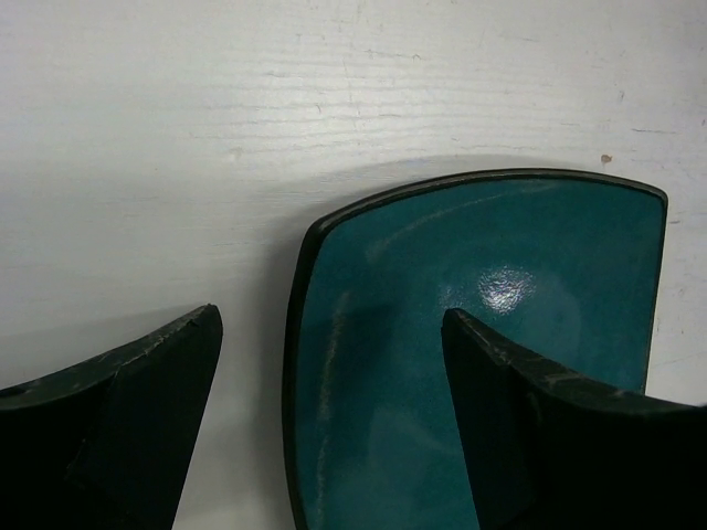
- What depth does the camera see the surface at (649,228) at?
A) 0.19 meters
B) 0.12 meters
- A) 0.19 meters
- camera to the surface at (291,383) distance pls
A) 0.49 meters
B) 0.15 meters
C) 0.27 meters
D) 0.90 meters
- B) 0.15 meters
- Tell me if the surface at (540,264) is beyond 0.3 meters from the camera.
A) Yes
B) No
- B) No
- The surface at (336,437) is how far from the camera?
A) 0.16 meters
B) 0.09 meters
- A) 0.16 meters
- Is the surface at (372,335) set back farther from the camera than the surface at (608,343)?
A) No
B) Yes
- A) No
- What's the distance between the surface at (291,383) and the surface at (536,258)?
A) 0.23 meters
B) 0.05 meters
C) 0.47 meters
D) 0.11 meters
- D) 0.11 meters
